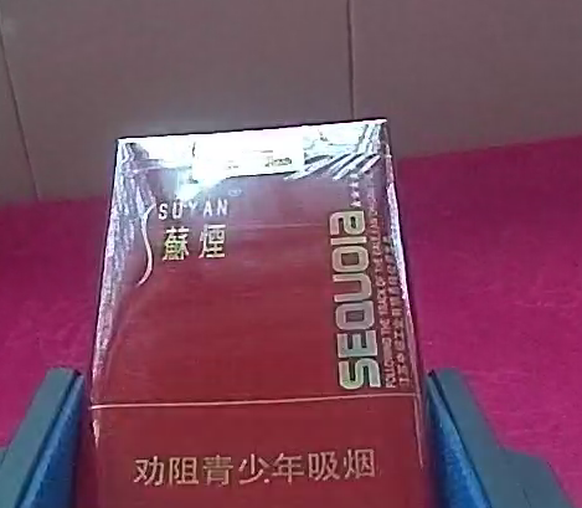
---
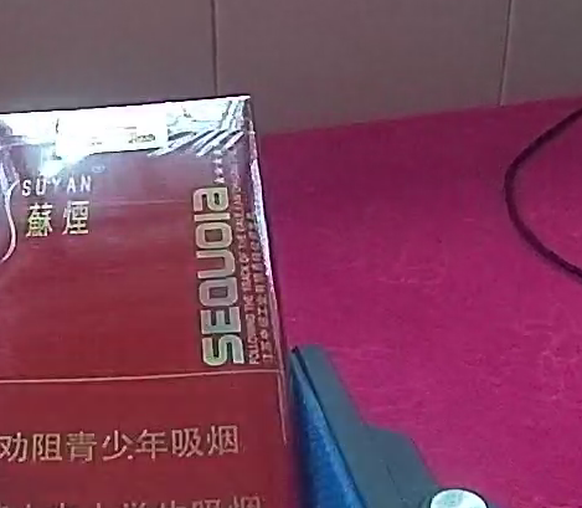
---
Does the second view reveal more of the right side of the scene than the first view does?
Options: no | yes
yes
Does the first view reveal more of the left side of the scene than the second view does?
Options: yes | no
yes
